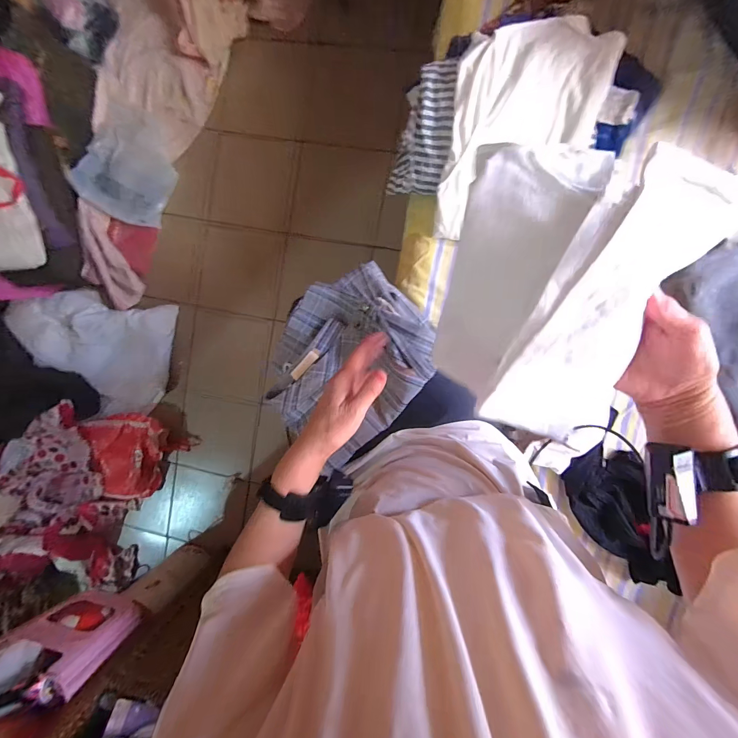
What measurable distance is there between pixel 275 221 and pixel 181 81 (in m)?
0.519

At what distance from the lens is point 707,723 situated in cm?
18.6

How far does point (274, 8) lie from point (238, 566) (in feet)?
4.855

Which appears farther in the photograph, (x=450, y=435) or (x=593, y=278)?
(x=450, y=435)

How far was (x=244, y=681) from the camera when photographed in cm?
28.0

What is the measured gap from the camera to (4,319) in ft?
3.640

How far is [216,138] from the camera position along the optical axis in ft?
3.507

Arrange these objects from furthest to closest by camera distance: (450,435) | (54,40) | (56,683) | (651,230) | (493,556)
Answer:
(54,40)
(56,683)
(450,435)
(493,556)
(651,230)

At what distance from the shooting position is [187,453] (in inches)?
48.47

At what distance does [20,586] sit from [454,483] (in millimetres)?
1612

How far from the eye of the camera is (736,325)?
0.514 m

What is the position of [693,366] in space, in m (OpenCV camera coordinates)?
(0.280, -0.002, 0.278)

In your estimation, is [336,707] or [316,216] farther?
[316,216]

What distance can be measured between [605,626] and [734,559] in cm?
14.0

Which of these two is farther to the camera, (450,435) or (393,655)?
(450,435)

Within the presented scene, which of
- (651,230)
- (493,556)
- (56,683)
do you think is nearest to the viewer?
(651,230)

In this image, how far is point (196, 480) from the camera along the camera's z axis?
49.10 inches

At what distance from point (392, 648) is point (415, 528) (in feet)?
0.416

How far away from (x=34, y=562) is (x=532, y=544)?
5.336 feet

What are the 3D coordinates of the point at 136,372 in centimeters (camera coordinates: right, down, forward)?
(-85.6, 1.4, 122.9)

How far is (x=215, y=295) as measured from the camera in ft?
3.861

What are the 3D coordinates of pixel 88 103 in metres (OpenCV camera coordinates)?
(-0.925, -0.877, 1.098)

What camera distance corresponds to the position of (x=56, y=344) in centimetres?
118.2
